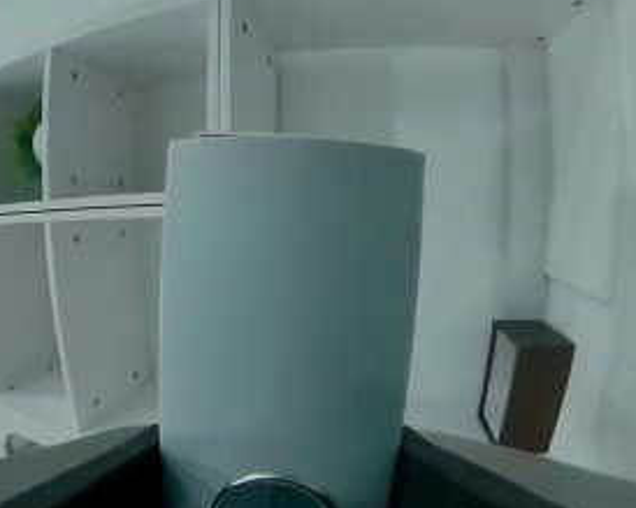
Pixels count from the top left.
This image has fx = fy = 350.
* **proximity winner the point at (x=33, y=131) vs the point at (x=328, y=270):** The point at (x=328, y=270)
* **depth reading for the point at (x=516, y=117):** 21.8 inches
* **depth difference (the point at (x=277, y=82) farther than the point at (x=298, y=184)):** 21.6 inches
